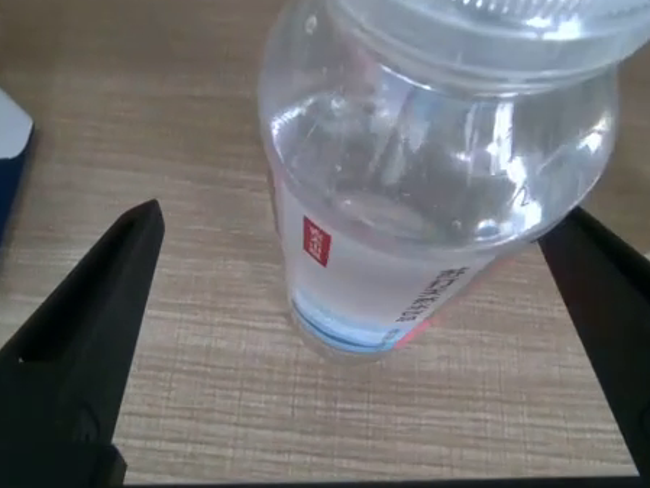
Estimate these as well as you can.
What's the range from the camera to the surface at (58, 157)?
23.1 cm

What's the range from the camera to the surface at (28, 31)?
25.7 cm

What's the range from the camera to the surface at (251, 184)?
23.1 cm

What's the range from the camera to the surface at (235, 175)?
23.2 cm

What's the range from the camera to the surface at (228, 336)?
20.4 cm

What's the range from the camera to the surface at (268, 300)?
21.0 cm

